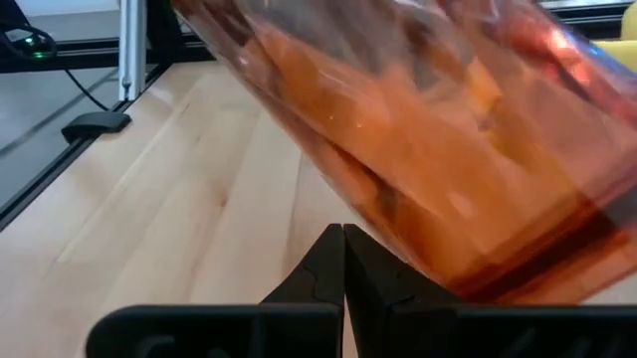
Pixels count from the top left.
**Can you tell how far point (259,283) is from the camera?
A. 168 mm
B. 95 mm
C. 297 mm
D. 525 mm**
A

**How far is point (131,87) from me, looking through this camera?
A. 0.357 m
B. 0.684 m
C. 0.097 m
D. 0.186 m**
A

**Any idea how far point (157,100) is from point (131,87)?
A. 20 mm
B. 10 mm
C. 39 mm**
C

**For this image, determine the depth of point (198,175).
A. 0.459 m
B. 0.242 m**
B

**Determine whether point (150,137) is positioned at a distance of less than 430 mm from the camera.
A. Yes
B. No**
A

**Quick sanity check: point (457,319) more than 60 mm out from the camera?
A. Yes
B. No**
B

